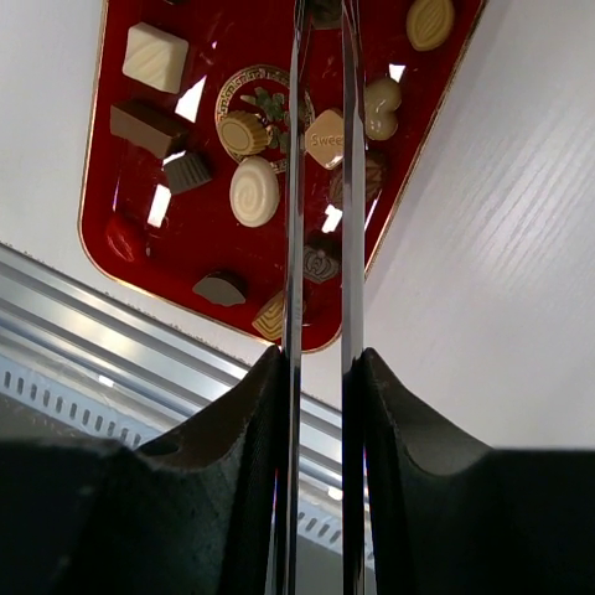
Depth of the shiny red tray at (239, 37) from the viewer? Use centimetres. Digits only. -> 23.9
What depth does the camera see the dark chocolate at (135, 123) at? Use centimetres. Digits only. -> 24.7
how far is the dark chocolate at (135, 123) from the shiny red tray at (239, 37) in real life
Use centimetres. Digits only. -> 6.8
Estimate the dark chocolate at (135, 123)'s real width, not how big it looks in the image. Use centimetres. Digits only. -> 2.0
